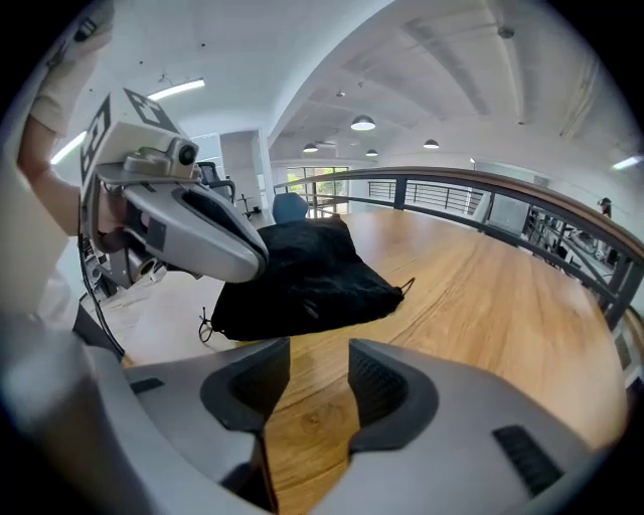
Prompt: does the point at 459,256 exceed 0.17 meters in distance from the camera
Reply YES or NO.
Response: YES.

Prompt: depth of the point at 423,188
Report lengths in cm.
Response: Roughly 493.0 centimeters.

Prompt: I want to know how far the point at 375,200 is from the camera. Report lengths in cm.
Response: Roughly 103.9 centimeters.

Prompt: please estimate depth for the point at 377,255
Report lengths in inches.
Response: Roughly 11.9 inches.

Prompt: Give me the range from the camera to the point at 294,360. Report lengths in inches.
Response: Roughly 5.2 inches.

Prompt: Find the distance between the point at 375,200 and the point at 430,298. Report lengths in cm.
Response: Roughly 102.5 centimeters.

